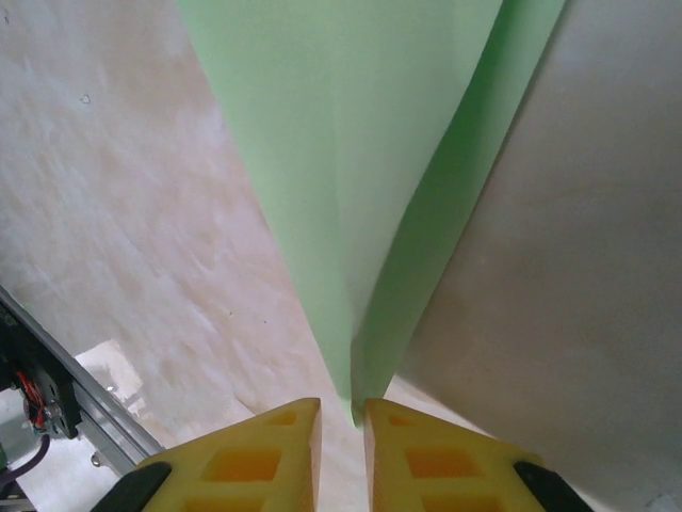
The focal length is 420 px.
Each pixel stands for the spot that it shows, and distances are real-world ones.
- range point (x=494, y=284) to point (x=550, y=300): 1 cm
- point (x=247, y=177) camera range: 11 cm
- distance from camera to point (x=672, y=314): 6 cm
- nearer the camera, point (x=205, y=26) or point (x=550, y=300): point (x=550, y=300)
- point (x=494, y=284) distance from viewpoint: 8 cm
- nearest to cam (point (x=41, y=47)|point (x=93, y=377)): point (x=41, y=47)
